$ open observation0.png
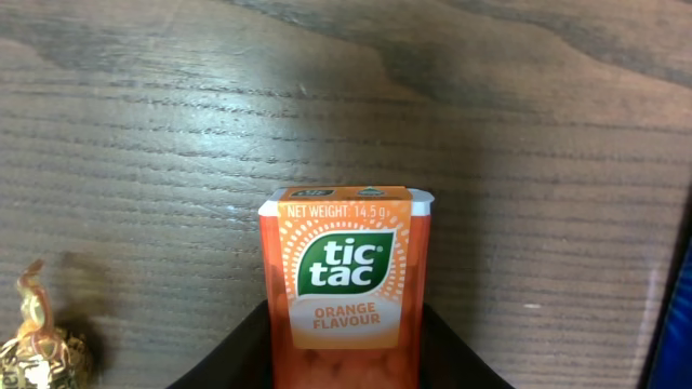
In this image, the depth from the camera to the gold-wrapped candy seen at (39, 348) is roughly 8.4 centimetres.
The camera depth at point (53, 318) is 9.0 centimetres.
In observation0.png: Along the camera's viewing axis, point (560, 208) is 8.9 centimetres out.
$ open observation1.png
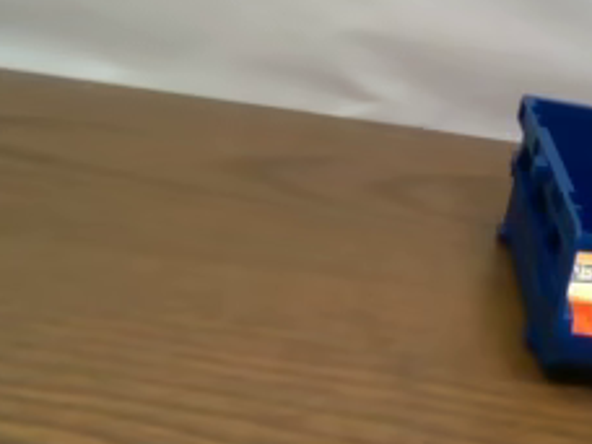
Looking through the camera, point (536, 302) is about 38.9 centimetres away.
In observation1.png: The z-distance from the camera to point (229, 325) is 39.2 centimetres.
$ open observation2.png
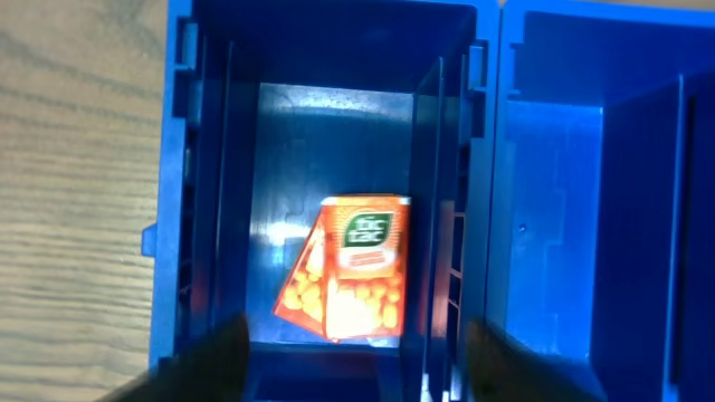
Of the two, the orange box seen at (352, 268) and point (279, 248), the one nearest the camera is the orange box seen at (352, 268).
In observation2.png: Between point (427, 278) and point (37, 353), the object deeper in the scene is point (37, 353).
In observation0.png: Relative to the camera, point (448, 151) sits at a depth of 8.5 centimetres.
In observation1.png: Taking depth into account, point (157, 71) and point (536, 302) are 33.1 centimetres apart.
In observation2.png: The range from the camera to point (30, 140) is 18.2 centimetres.
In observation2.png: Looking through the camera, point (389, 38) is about 13.0 centimetres away.
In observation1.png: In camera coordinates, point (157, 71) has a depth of 60.4 centimetres.
